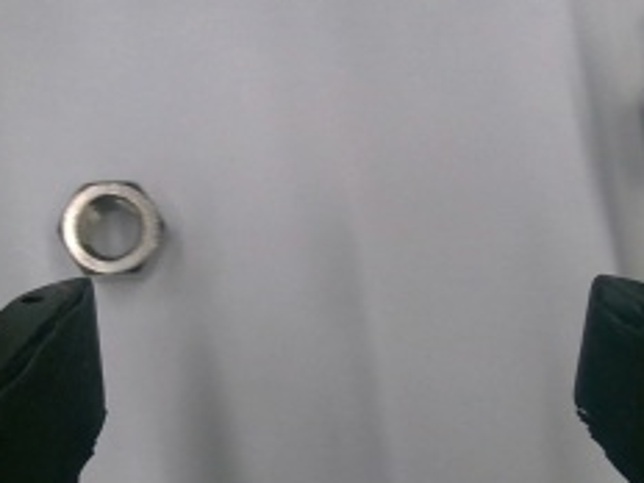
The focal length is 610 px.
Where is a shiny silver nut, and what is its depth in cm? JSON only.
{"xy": [112, 223], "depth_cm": 14.4}
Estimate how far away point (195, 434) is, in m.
0.140
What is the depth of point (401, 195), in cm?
15.1
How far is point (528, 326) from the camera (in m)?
0.151
